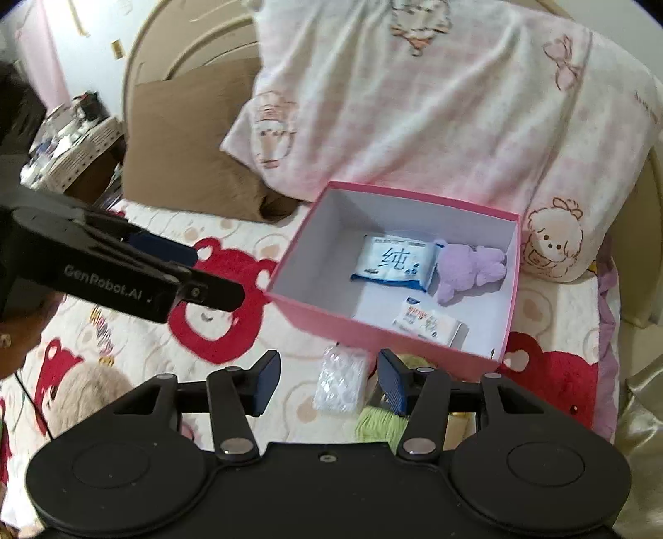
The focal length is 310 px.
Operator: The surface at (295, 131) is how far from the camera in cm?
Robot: 44.3
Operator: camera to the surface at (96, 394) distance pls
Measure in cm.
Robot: 30.9
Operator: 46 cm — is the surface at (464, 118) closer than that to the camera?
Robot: yes
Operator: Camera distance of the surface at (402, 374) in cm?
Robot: 10.2
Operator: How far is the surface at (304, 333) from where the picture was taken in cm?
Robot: 45.0
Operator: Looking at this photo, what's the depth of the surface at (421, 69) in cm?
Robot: 31.2
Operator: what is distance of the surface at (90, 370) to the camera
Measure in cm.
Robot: 33.2
